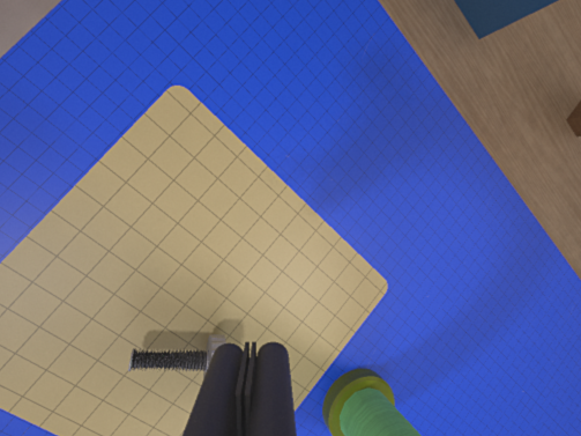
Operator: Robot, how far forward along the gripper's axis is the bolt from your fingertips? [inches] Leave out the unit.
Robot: 6.3
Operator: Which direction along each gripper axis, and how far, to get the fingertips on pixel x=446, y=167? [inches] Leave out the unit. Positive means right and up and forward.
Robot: 8.9, 4.3, 10.5
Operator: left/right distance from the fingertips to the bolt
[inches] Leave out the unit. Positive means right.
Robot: -3.1
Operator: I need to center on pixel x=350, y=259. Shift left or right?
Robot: right
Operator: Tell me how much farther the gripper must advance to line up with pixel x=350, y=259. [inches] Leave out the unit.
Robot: 9.3
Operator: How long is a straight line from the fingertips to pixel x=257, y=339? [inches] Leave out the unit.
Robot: 8.9
